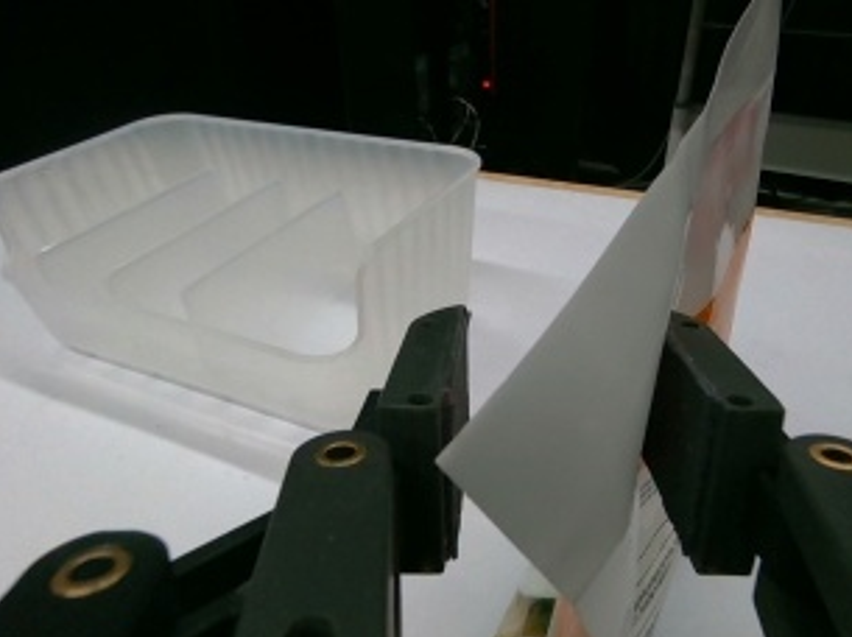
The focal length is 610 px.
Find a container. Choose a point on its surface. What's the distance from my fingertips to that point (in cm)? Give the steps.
Where the fingertips would meet: at (547, 370), depth ≈ 11.2 cm
Container: at (289, 286), depth ≈ 34.0 cm
Forward = object depth - fingertip depth = 34.0 - 11.2 = 22.8 cm
Right of the fingertips ≈ -12.6 cm
Down from the fingertips ≈ -3.4 cm
Straight-line distance = √(forward² + right² + down²) = √(22.8² + (-12.6)² + (-3.4)²) = 26.3 cm
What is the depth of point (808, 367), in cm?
31.5
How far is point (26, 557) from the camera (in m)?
0.236
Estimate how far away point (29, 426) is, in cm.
29.4
